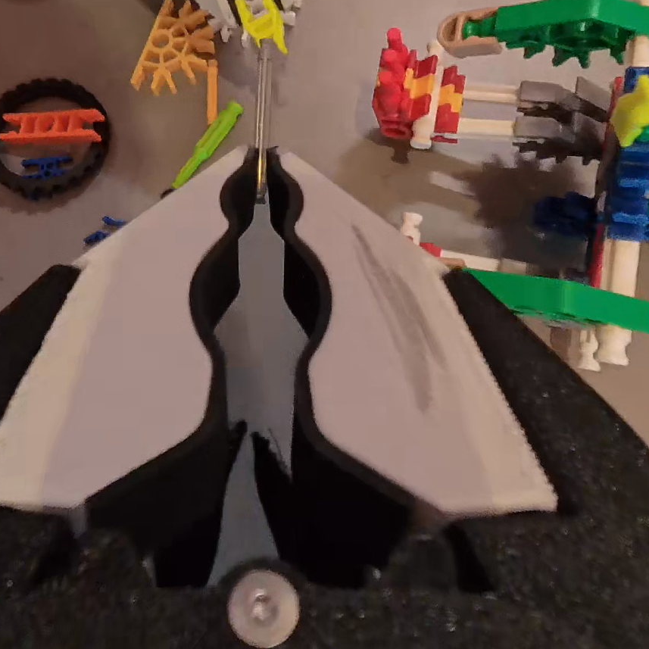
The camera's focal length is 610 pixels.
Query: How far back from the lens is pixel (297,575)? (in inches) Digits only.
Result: 7.5
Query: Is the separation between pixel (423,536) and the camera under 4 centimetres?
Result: no
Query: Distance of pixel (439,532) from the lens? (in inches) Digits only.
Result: 2.7
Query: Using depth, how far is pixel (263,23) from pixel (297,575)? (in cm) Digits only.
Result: 15.4
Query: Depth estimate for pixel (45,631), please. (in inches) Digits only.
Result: 2.1
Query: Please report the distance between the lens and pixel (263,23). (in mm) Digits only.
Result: 146
